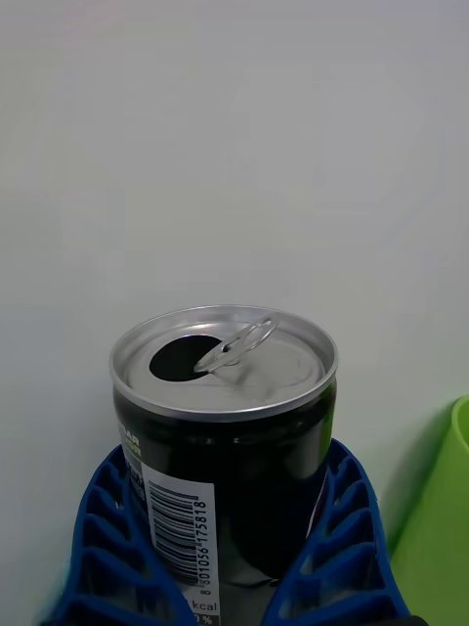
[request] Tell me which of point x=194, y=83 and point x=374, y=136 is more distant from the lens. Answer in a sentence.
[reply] It would be point x=374, y=136.
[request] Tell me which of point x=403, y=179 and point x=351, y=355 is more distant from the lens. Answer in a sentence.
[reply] It would be point x=351, y=355.
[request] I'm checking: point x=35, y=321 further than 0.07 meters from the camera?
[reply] Yes.
